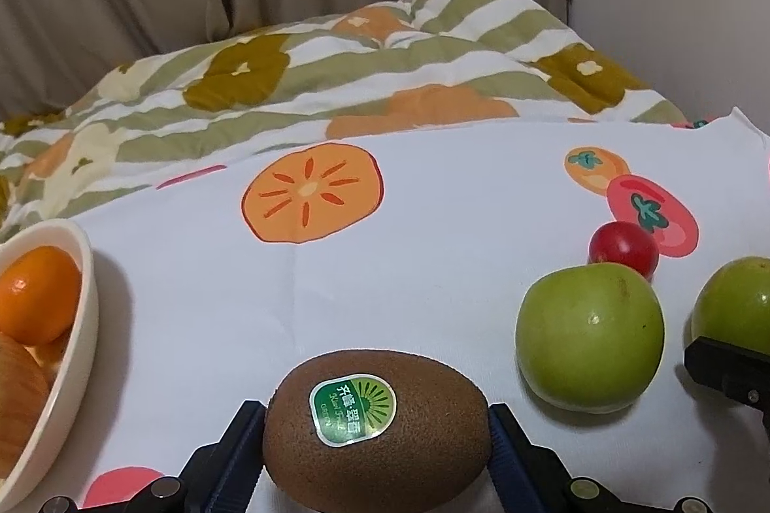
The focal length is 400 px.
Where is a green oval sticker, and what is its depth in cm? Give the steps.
Position in the image: (352, 408)
Edge pixels: (312, 419), (395, 398)
Size in pixels = sqrt((395 - 312)^2 + (419 - 398)^2) = 86 px
Actual size: about 2.1 cm
Depth = focal length * actual size / size in pixels = 400 * 2.1 / 86 = 9.8 cm
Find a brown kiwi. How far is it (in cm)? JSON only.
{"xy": [429, 444], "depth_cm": 9.2}
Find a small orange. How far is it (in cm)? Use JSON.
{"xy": [36, 293], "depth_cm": 14.6}
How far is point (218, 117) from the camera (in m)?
0.65
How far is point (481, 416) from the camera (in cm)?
10.2
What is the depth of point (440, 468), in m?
0.09
